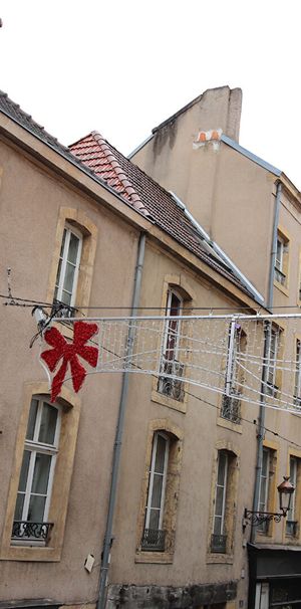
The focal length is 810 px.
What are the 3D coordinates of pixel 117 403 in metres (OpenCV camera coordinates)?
(-0.52, 1.58, 12.88)

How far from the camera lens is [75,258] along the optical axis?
12.6 metres

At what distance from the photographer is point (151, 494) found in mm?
14008

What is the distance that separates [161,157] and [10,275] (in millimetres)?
11331

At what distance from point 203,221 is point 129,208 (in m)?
6.89

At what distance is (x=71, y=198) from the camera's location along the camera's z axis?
12.3 meters

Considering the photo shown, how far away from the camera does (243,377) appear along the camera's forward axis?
17.1 metres

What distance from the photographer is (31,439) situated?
1144cm

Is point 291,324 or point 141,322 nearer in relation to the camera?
point 141,322

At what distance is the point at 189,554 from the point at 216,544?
53.0 inches

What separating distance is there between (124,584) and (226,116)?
12664 millimetres

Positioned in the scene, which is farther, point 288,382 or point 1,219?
point 288,382

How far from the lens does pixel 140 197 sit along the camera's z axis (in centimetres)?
1589

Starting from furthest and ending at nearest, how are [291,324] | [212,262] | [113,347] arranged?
[291,324] > [212,262] > [113,347]

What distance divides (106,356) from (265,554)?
725 cm

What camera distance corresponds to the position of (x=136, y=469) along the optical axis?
1330 cm

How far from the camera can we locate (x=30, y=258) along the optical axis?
11344 mm

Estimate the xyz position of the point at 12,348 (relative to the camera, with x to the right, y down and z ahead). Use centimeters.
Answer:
(-185, 59, 1084)

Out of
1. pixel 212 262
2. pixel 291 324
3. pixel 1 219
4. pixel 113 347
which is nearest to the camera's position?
pixel 1 219

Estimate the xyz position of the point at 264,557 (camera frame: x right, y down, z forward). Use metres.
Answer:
(2.45, 5.44, 17.38)

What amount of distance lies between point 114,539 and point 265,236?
353 inches

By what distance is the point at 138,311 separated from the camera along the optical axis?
13.6m

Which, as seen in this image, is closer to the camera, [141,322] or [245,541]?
[141,322]
